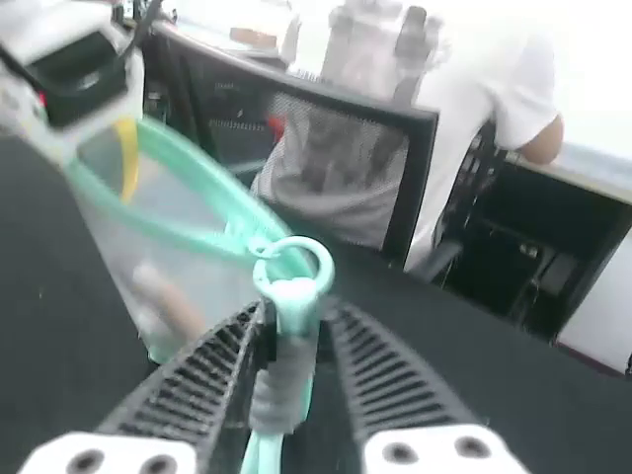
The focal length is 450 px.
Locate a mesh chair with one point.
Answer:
(326, 158)

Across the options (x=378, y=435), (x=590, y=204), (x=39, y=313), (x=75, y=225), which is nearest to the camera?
(x=378, y=435)

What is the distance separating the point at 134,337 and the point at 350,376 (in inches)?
10.98

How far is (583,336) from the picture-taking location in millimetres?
1562

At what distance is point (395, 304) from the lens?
0.431 m

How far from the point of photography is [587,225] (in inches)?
47.27

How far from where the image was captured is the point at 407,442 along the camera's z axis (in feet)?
0.244

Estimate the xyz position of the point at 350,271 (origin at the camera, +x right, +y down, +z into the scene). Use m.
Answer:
(0.041, 0.042, 0.463)

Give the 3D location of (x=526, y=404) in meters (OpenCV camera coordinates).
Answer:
(0.170, 0.137, 0.355)

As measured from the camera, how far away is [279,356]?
132 millimetres

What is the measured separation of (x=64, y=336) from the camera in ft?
1.044

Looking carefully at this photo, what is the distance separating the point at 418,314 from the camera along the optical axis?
424 mm

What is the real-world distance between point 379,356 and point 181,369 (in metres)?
0.042

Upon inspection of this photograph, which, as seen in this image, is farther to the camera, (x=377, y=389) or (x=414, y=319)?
(x=414, y=319)

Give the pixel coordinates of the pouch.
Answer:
(168,227)

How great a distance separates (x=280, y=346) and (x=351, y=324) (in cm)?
3.0

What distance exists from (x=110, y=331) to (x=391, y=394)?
295 millimetres

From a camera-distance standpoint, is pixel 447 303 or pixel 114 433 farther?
pixel 447 303

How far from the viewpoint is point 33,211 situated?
0.440 m
